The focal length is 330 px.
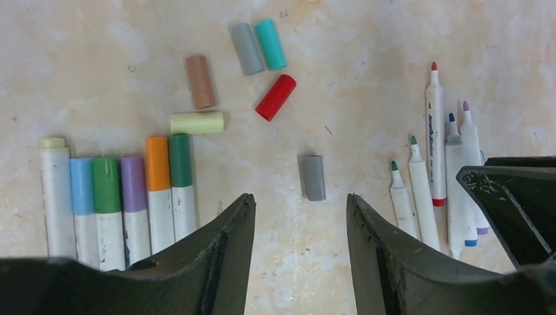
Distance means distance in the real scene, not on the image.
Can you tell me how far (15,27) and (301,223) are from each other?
196 millimetres

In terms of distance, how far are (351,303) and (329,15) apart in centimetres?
21.0

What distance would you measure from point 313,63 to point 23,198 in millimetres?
187

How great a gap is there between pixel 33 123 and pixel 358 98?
0.198 meters

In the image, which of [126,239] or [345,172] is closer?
[126,239]

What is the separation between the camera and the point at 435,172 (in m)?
0.253

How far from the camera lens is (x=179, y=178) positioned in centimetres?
19.5

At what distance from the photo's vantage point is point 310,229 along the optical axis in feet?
0.755

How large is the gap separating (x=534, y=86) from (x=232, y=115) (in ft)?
0.911

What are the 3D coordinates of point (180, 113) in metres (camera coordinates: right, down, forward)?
(-0.057, -0.026, 0.197)

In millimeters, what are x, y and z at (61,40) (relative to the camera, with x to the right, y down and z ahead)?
(-117, -63, 185)

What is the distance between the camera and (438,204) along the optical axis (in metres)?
0.252

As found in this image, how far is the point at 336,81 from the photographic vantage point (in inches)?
9.09

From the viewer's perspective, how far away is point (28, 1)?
7.10 inches

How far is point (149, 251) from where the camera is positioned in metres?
0.197

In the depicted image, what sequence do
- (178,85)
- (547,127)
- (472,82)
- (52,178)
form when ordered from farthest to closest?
(547,127) → (472,82) → (178,85) → (52,178)

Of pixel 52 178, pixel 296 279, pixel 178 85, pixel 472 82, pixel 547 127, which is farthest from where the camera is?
pixel 547 127

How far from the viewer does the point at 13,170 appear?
18.2 cm

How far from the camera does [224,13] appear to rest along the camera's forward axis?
208 millimetres

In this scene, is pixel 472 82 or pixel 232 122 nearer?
pixel 232 122

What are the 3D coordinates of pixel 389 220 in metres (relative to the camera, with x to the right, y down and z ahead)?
(0.086, 0.048, 0.247)

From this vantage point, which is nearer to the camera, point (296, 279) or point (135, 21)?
point (135, 21)

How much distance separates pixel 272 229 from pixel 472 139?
174mm
